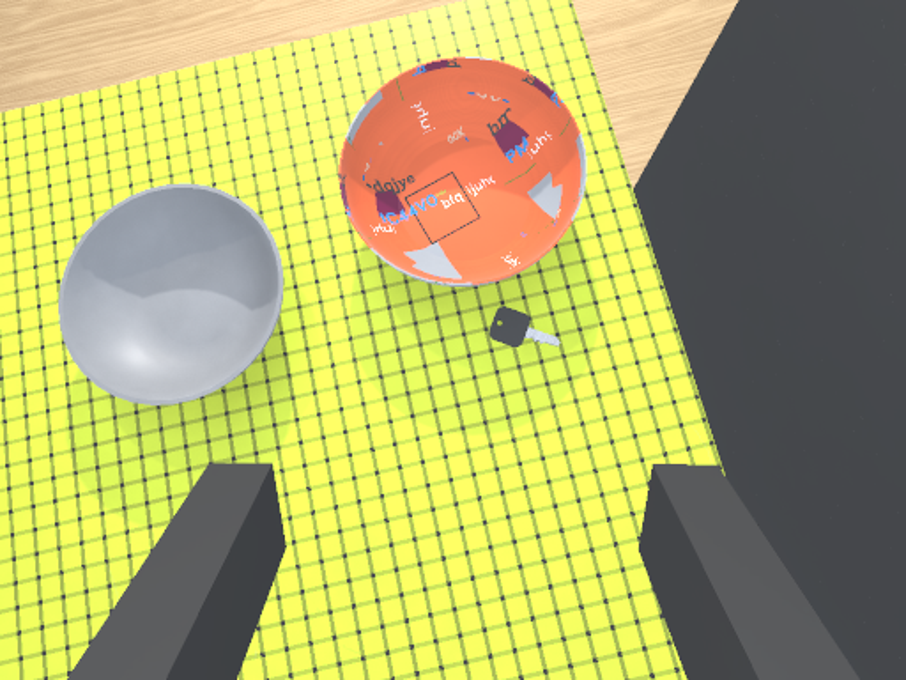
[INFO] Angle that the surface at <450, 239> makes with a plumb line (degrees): 90
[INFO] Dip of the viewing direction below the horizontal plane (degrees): 78
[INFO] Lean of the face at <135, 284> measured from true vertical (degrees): 59
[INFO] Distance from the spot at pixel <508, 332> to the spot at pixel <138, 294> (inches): 10.5
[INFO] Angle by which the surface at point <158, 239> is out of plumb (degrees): 51
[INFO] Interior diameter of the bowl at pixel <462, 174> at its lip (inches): 6.2
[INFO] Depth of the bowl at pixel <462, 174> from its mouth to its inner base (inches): 1.8
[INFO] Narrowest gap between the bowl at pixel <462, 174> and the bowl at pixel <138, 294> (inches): 2.0
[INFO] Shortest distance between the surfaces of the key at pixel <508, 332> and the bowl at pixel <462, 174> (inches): 1.0
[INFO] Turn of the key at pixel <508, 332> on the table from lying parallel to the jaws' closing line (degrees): 21
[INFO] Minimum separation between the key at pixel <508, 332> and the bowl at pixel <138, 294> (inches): 5.5
